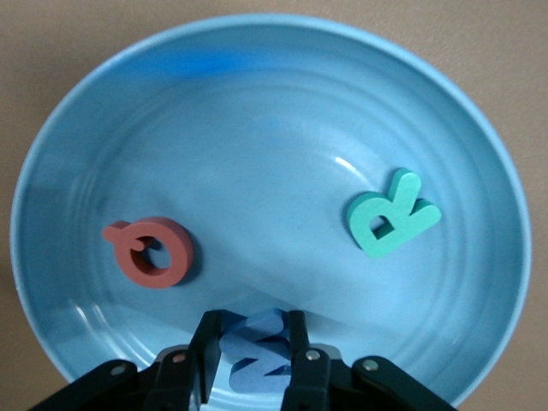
how far away is the spot at pixel [446, 282] from the camera in this shot
In cm, please. Digits only.
14.5
Estimate how far from the lens the blue plate located at [257, 102] is. In cm, please. Digits only.
12.4
Estimate the distance that separates the blue plate located at [257, 102] and the spot at pixel [54, 373]. In cm, please. Digits only.
17.9
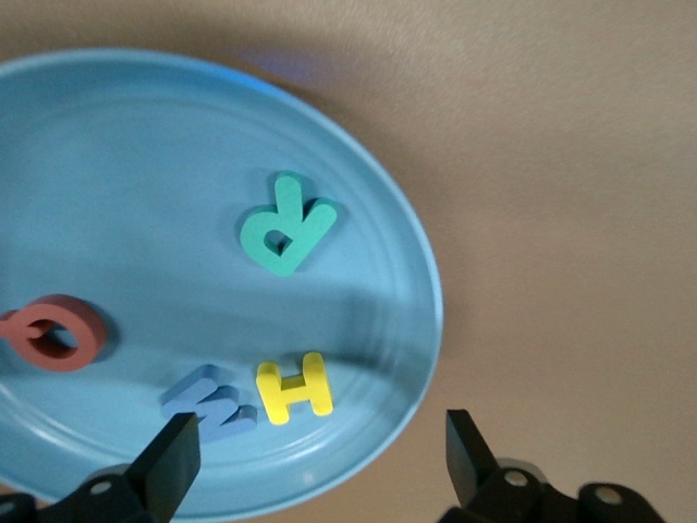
how far away is the plate located at [131, 163] from the camera in this shot
In cm, please. Digits only.
14.2
Estimate how far from the lens the spot at pixel [436, 24] is. In cm, please. Digits only.
13.7
Estimate the distance that separates the plate located at [131, 163] and the spot at pixel [436, 24]. In cm, please. Digits only.
11.2
